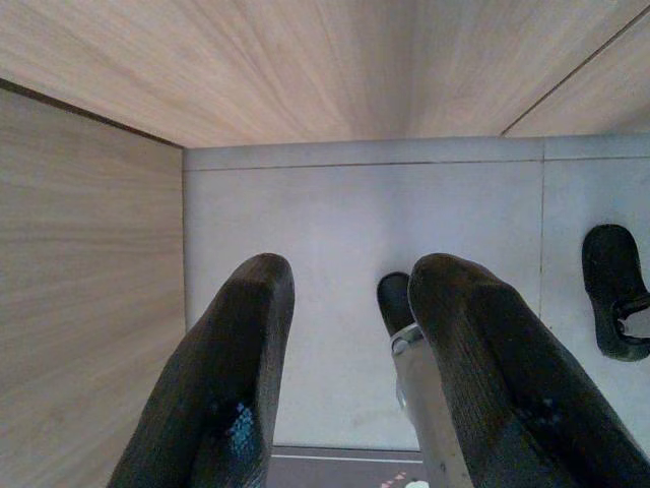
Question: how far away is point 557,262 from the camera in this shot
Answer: 645 mm

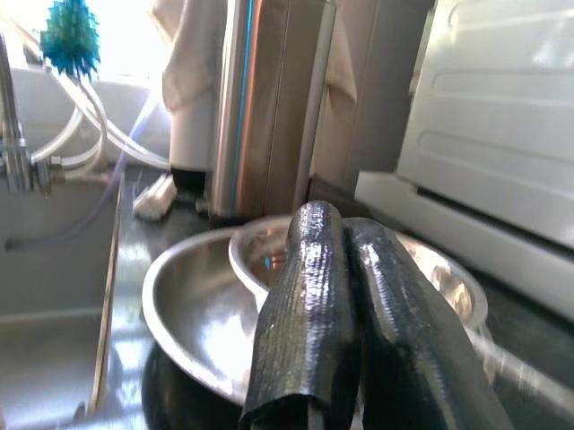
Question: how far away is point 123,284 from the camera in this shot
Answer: 252 mm

